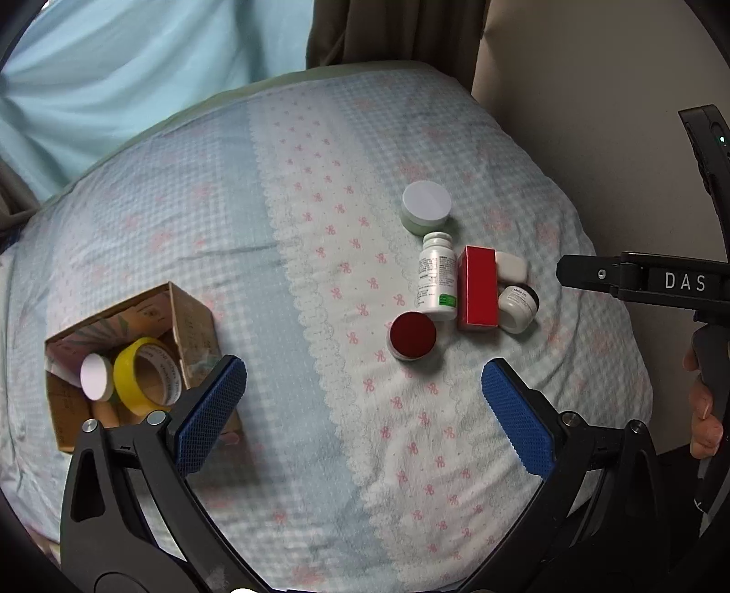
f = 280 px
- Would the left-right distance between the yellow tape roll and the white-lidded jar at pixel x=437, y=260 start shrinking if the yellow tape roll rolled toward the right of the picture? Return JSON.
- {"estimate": "yes"}
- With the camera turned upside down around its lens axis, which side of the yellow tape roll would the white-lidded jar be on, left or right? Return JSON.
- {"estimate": "left"}
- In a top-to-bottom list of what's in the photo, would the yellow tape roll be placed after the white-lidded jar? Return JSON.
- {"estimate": "yes"}
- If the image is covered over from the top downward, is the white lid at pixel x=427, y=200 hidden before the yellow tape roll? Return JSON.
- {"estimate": "yes"}
